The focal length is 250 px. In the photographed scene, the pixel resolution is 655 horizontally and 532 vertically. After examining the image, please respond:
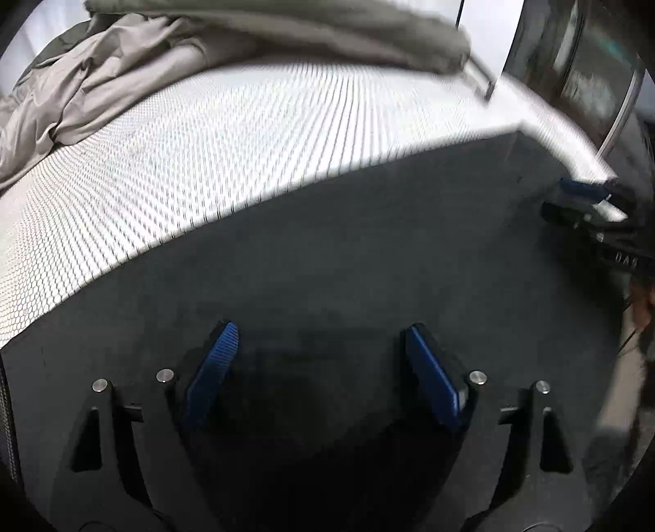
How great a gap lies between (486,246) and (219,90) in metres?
0.399

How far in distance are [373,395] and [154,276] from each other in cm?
14.8

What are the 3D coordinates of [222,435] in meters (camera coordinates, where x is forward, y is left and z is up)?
(0.097, 0.048, -0.084)

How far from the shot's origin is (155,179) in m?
0.180

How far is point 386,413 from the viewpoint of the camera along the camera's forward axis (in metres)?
0.106

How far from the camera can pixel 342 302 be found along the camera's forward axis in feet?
0.447

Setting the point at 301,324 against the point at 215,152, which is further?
the point at 215,152

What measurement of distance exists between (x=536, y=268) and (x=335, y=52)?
48.4cm

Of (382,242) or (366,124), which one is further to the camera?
(366,124)

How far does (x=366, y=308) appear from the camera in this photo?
13.5 cm

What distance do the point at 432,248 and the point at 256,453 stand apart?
0.529 feet

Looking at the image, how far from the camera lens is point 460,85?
0.373m

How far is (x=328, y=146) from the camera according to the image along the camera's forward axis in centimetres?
20.9

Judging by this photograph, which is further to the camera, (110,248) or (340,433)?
(110,248)

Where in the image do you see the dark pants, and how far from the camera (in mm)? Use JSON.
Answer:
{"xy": [328, 266], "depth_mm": 148}

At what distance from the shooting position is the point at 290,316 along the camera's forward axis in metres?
0.131

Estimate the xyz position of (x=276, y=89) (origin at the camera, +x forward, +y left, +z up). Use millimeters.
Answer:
(292, 62, 247)

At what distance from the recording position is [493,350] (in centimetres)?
12.1
